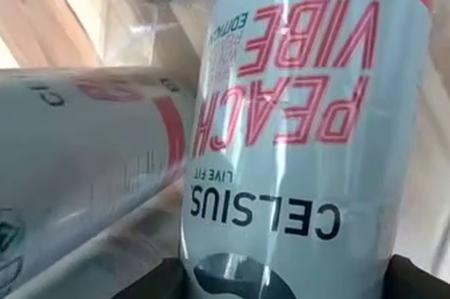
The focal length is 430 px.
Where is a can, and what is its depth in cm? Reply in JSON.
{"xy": [317, 42], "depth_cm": 8.3}
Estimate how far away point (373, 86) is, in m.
0.085
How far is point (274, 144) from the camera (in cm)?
8.4
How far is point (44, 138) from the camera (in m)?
0.097
